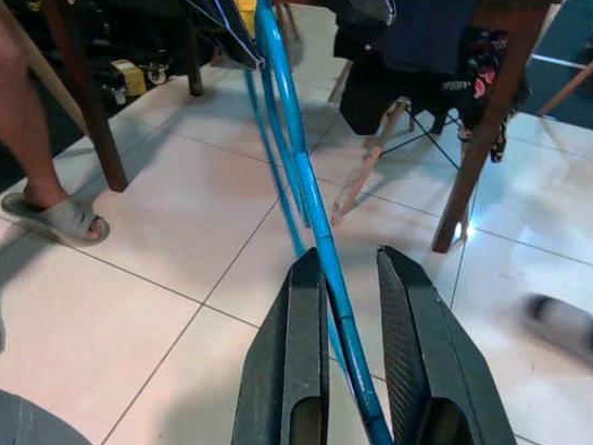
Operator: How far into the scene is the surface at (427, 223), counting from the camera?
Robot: Maybe 119.6 centimetres.
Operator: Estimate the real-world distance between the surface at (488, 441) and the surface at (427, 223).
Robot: Approximately 118.2 centimetres.
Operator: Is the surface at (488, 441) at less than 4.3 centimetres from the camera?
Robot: no
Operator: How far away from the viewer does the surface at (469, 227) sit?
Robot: Close to 118.4 centimetres.
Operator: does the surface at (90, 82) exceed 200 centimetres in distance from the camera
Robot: no
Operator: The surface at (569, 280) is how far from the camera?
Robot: Approximately 106.8 centimetres.
